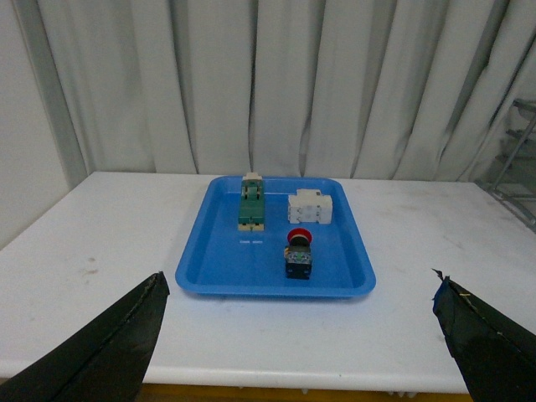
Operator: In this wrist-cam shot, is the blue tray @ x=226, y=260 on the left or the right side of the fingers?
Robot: I'm going with left.
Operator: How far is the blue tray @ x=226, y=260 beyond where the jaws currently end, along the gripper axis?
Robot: 12.7 in.
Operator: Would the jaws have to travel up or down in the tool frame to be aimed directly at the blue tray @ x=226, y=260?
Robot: Move down.
